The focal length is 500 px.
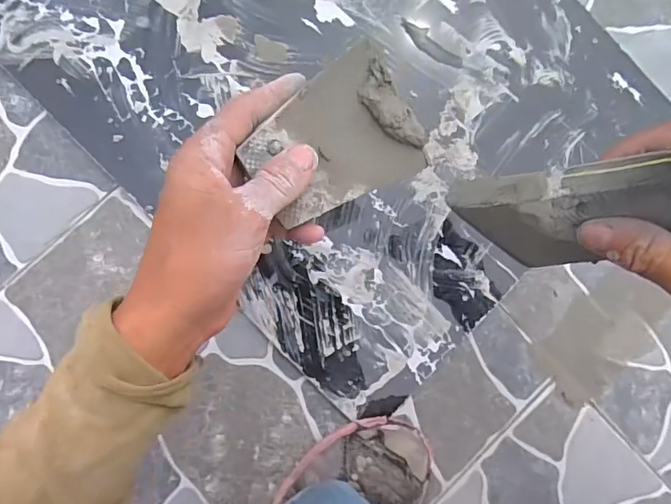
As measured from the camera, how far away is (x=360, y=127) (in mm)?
287

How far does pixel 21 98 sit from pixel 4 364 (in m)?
0.232

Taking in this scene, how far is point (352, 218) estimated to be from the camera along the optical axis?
44.8 centimetres

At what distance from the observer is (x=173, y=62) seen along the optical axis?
17.41 inches

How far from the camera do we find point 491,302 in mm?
455

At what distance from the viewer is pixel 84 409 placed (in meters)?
0.234

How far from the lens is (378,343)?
0.443m

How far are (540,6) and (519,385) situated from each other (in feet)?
1.175

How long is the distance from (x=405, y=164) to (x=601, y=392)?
1.083ft

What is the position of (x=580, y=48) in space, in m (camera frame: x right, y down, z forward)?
(0.232, -0.194, 0.474)

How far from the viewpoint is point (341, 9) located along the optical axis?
455mm

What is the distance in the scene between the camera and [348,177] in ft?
0.960

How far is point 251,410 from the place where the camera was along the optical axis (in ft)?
1.447

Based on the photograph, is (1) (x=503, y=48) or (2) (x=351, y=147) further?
(1) (x=503, y=48)

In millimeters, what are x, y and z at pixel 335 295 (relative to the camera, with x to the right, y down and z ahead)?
(0, 38, 442)

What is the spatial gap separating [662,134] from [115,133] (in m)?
0.402

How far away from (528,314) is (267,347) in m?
0.243

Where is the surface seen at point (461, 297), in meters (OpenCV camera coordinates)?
(0.114, 0.041, 0.452)

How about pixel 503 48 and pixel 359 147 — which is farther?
pixel 503 48

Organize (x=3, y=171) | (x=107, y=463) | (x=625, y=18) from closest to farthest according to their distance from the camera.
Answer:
(x=107, y=463), (x=3, y=171), (x=625, y=18)

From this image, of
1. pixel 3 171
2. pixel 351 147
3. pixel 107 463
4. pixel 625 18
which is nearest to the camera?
pixel 107 463

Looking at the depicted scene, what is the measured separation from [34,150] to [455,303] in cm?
39.8
